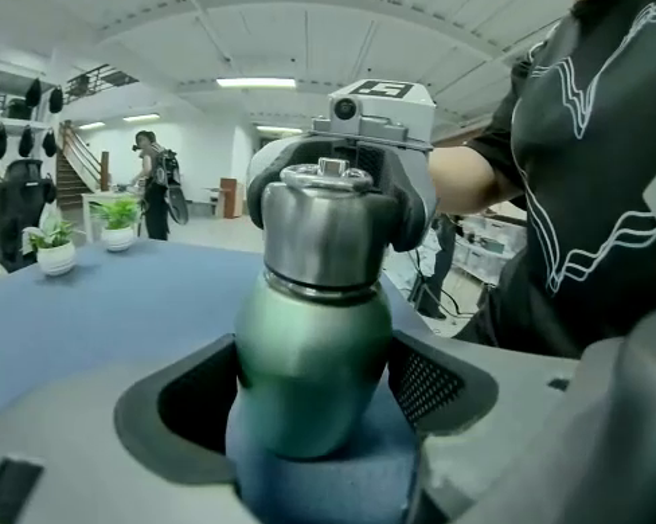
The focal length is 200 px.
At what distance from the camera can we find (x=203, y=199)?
4.297 metres

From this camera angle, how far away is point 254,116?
161.21 inches

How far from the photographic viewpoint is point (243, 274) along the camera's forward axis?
29.5cm

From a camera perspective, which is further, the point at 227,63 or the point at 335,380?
the point at 227,63

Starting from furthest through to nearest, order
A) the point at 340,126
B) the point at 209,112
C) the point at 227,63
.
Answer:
the point at 209,112
the point at 227,63
the point at 340,126

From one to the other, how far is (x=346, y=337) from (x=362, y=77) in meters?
3.863

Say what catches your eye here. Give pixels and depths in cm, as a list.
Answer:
- green bottle (313, 355): 7.6 cm

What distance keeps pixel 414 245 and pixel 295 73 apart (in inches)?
154.37

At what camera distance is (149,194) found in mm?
1584

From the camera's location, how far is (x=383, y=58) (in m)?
1.913

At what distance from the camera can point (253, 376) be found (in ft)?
0.273

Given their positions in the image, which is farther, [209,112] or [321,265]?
[209,112]

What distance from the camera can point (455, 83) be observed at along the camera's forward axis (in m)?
2.142

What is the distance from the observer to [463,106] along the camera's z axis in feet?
9.049

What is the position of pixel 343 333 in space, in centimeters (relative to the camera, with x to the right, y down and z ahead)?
(0.6, 2.8, 7.8)

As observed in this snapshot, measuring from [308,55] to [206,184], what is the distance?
11.997 feet

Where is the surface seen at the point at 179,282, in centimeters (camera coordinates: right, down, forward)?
(-20.0, 3.3, 23.5)

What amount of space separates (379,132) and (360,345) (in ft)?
0.486
